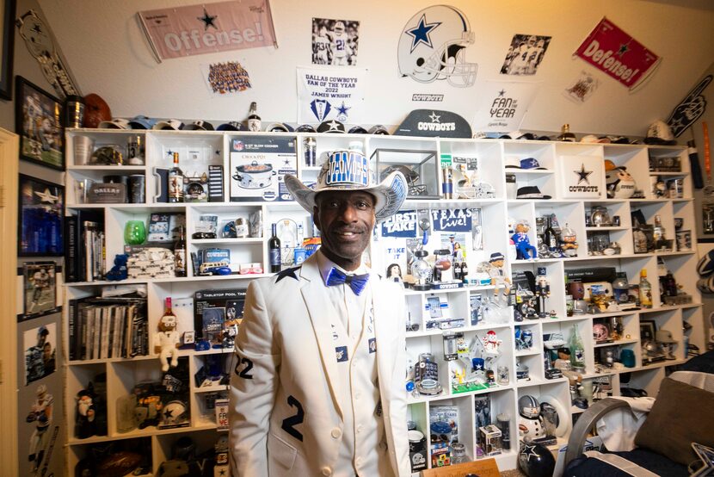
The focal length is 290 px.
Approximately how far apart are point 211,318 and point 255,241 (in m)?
0.69

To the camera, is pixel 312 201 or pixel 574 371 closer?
pixel 312 201

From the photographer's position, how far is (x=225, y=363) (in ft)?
7.38

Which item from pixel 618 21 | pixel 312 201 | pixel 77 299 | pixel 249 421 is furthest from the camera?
pixel 618 21

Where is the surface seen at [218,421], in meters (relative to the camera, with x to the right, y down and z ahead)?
(-1.00, 1.33, 2.07)

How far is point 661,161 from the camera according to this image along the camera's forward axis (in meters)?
2.99

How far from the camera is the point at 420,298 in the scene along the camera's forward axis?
2367 millimetres

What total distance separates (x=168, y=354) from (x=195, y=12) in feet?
7.69

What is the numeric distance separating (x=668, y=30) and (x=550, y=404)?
3480mm

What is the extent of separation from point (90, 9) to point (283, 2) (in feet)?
4.07

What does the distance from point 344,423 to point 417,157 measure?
2083mm

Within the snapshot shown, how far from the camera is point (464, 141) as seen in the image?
8.13ft

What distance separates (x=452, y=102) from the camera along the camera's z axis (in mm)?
2562

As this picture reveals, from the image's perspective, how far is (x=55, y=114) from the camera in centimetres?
193

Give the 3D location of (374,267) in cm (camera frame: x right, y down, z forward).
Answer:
(14, 23, 229)

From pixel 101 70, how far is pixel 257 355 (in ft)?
7.93

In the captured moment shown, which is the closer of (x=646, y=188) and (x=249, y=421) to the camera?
(x=249, y=421)

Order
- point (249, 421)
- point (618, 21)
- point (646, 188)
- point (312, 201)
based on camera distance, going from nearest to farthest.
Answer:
point (249, 421), point (312, 201), point (618, 21), point (646, 188)

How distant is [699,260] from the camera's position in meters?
2.91

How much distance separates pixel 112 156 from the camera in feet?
6.84

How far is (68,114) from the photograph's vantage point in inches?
78.2

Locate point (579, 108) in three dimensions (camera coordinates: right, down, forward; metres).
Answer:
(2.18, -1.27, 2.80)

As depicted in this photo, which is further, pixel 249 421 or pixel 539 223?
pixel 539 223
